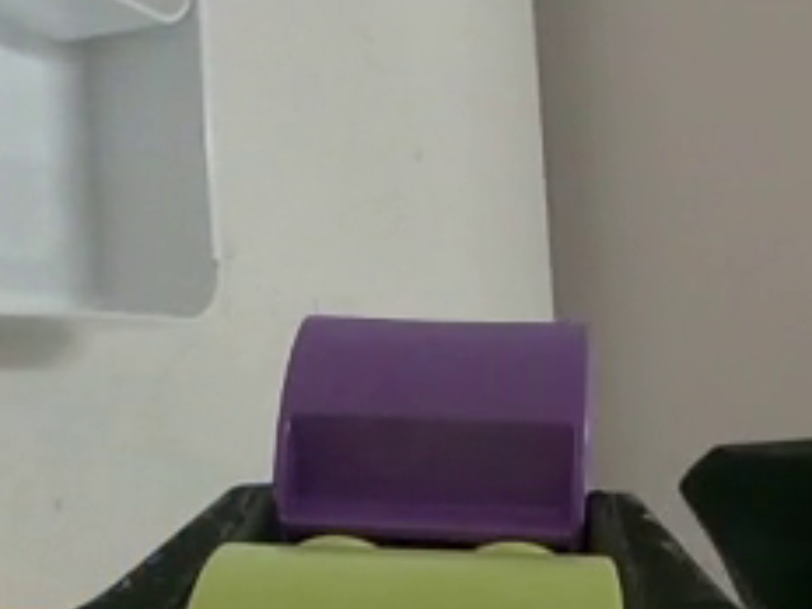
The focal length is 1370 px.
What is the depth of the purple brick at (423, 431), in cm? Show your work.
Physical span ~ 3.2 cm
Edges: (279, 427), (587, 437)
Apparent span = sqrt((587 - 279)**2 + (437 - 427)**2) = 308 px
Distance from the camera = focal length * physical span / apparent span = 1370 * 3.2 / 308 = 14.2 cm
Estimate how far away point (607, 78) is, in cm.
83.5
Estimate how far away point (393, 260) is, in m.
0.604
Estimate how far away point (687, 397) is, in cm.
82.1
